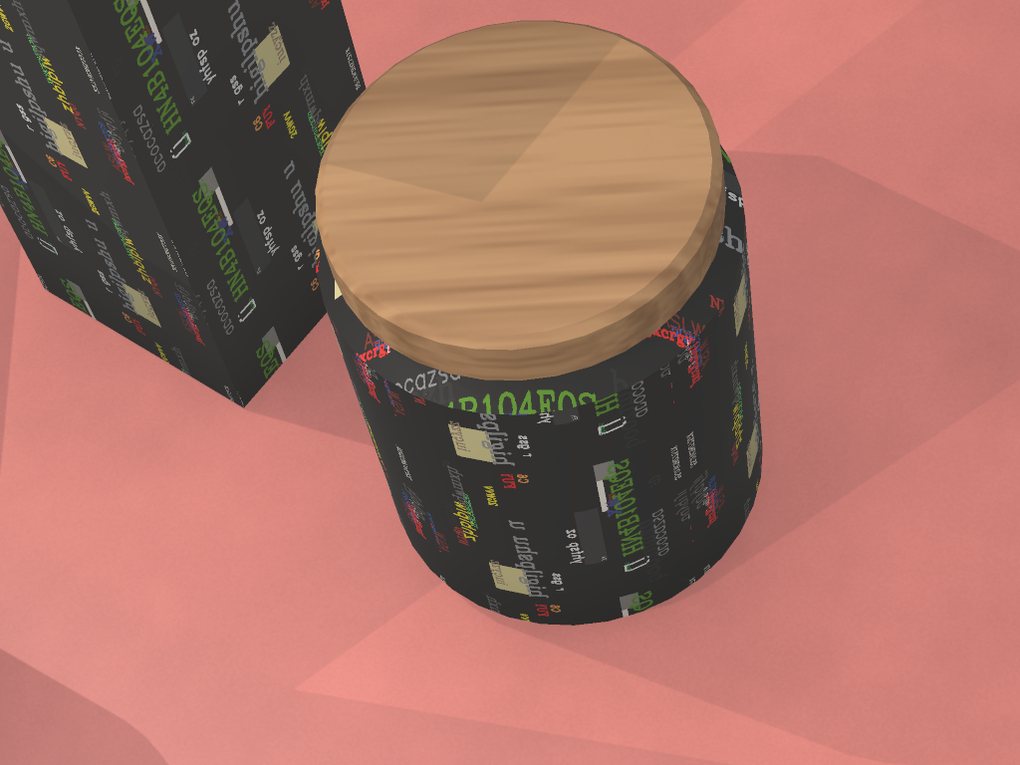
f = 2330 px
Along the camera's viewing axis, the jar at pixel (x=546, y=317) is 17.4 inches out.
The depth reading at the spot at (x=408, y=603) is 21.6 inches.
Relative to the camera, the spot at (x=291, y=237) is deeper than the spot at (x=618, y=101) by 3.8 inches.
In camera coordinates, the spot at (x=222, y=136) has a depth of 20.5 inches.
